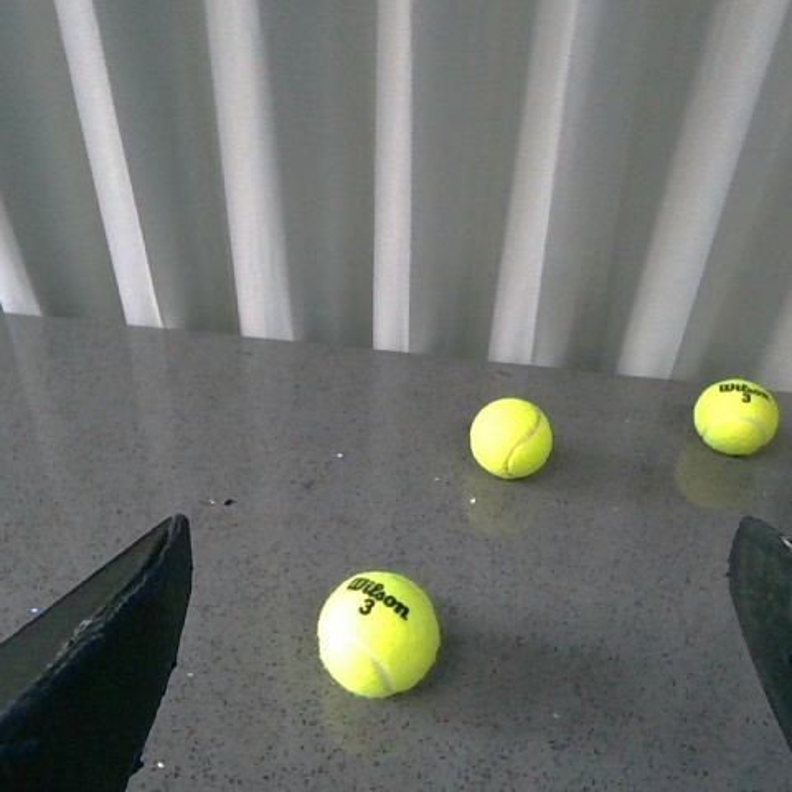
Distance to the camera of the tennis ball at (380, 631), compared with the lettered ball at (735, 413): closer.
In this photo, the way the tennis ball at (380, 631) must go, left or right, to reach the lettered ball at (735, 413) is right.
Along the image's vertical axis, the lettered ball at (735, 413) is displaced from the tennis ball at (380, 631) in this direction: up.
